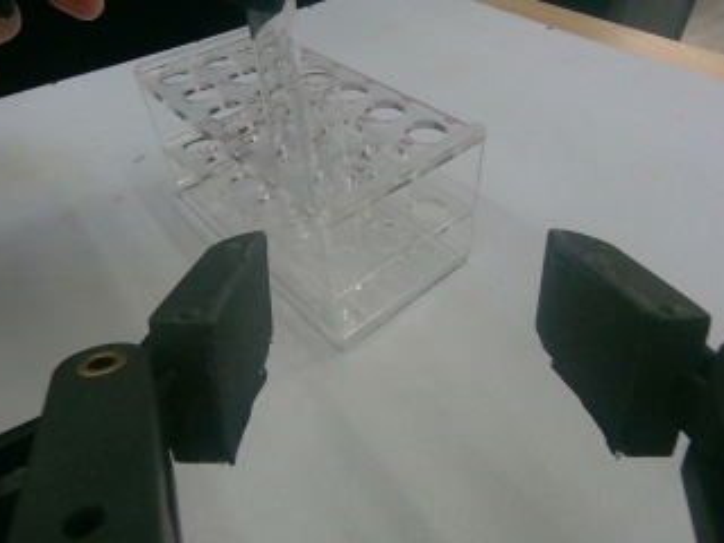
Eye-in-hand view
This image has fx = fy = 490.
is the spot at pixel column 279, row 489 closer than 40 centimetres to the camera Yes
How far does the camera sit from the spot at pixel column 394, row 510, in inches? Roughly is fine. 6 inches
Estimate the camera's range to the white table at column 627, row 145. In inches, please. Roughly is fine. 12 inches
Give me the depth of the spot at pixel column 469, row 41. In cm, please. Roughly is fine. 42 centimetres
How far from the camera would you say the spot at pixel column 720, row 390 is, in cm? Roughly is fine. 7 centimetres
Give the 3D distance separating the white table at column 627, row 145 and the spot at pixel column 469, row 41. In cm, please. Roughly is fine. 18 centimetres
